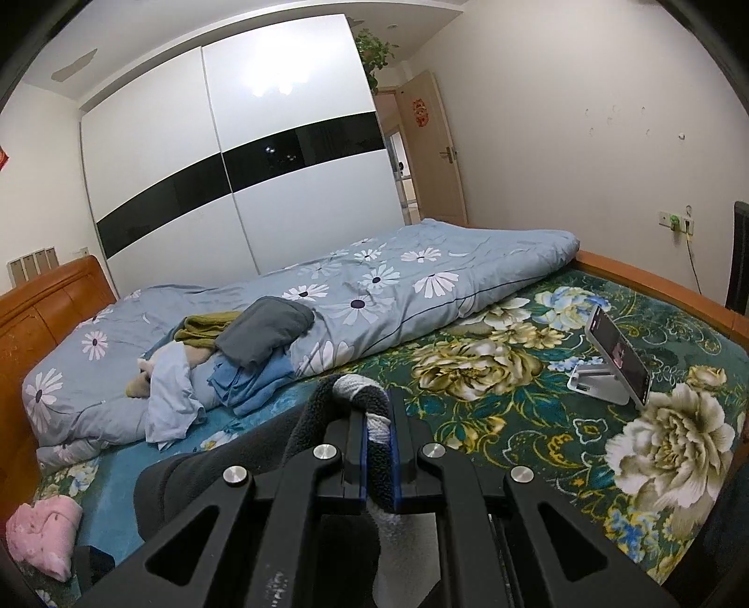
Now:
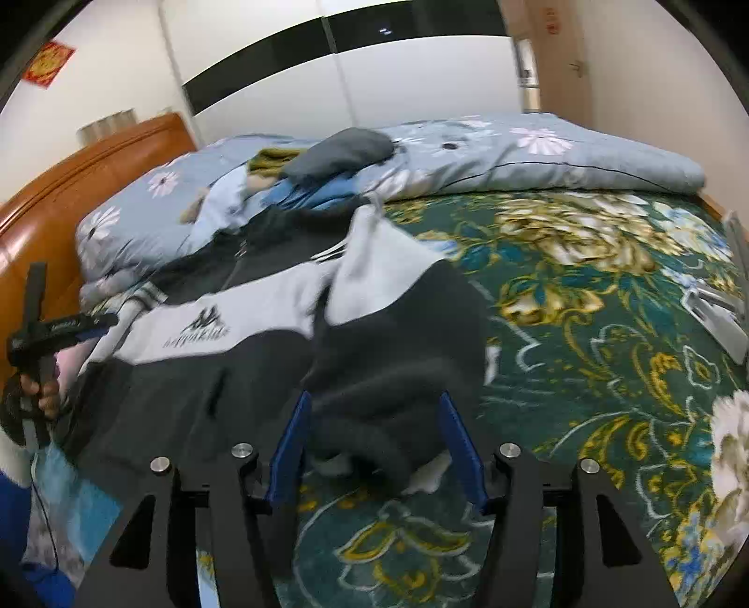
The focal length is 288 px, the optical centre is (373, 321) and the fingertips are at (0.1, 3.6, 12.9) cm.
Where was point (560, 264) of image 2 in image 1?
[469, 401]
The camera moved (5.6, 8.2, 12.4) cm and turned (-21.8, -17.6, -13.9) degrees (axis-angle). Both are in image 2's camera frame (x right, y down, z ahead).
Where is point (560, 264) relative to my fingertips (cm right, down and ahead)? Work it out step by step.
Same point in image 1: (469, 401)
Lens distortion: too large to triangulate
Depth ≈ 26.3 cm
Right of the camera ≈ 20.5 cm
Down from the camera ≈ -6.3 cm
From the fingertips = (right, down, depth) - fingertips = (20.5, -6.3, 26.3) - (0.1, 3.6, 12.9) = (20.4, -9.9, 13.4) cm
Between the fingers? no
